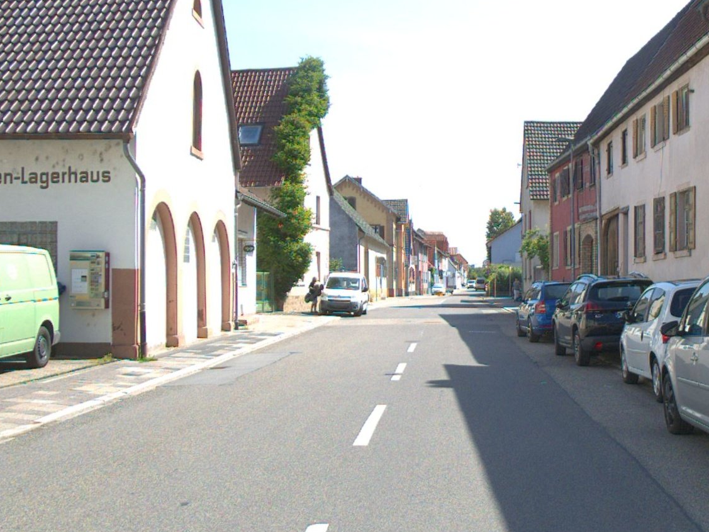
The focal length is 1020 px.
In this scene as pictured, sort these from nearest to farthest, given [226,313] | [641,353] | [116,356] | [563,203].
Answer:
[641,353], [116,356], [226,313], [563,203]

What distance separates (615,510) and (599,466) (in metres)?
1.45

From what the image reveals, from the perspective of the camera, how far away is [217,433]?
406 inches

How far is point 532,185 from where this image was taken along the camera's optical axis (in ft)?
192

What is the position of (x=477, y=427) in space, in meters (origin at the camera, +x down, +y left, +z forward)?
(1.58, -1.26, 10.36)

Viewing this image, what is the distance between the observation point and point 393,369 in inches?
673

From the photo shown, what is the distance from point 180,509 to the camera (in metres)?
6.96

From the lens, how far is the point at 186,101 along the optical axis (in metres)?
23.7

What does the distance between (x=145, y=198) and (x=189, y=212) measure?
4.52 m

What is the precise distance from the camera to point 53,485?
314 inches

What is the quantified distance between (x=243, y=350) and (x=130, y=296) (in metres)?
3.72

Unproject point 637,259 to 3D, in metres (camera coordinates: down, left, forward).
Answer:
(-0.20, -8.09, 28.53)

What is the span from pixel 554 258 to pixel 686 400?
120 ft

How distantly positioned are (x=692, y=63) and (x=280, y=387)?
533 inches

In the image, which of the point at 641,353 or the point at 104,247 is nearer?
the point at 641,353

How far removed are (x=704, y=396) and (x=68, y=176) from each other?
47.0ft

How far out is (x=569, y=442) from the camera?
946 cm

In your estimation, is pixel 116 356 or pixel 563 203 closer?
pixel 116 356

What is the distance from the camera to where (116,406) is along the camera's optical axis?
517 inches

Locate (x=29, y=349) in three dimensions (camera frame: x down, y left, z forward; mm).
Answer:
(1286, 5234, 16978)

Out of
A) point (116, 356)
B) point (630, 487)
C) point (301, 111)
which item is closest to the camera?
point (630, 487)

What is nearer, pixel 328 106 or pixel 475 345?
pixel 475 345

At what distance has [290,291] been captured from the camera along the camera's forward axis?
46236 mm
